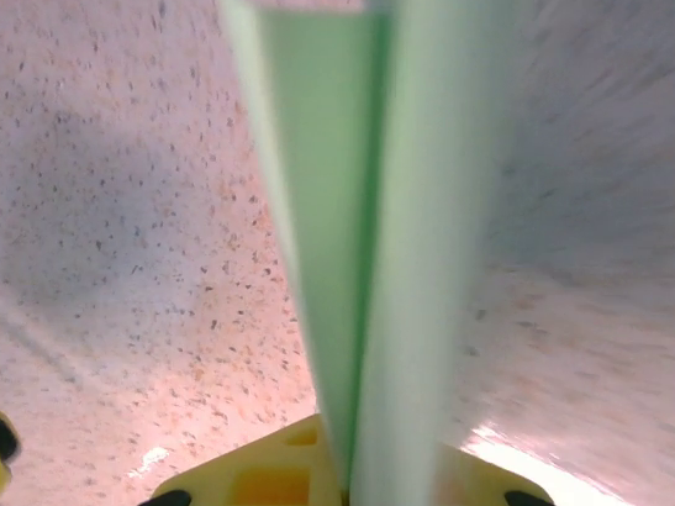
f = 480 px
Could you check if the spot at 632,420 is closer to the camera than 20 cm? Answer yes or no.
yes
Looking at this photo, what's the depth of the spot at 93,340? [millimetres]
The depth is 230 mm.
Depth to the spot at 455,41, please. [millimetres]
It's roughly 140 mm from the lens.
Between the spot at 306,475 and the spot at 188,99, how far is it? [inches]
That's roughly 6.3 in.
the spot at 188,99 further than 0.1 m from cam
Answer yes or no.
yes
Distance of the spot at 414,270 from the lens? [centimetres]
Approximately 15.3 cm.
